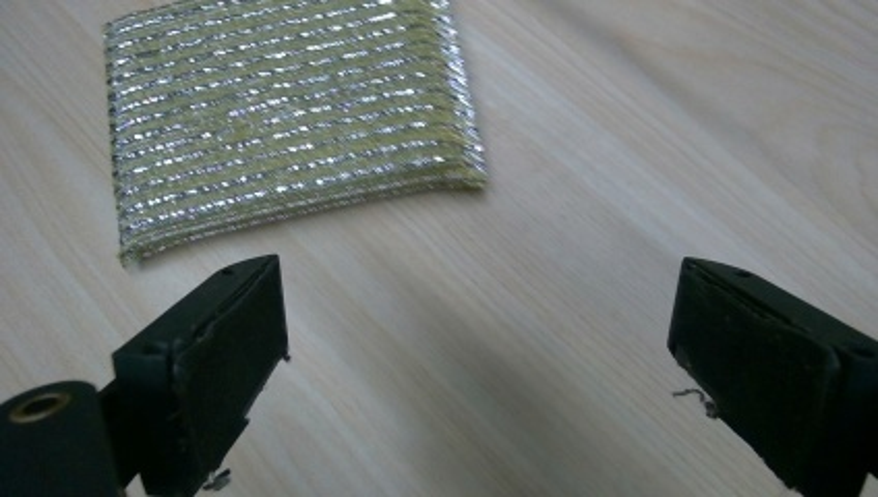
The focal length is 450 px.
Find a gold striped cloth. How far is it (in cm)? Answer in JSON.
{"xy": [290, 106], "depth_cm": 15.5}
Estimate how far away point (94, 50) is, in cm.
18.1
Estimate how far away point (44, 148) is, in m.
0.172
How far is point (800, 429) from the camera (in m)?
0.063
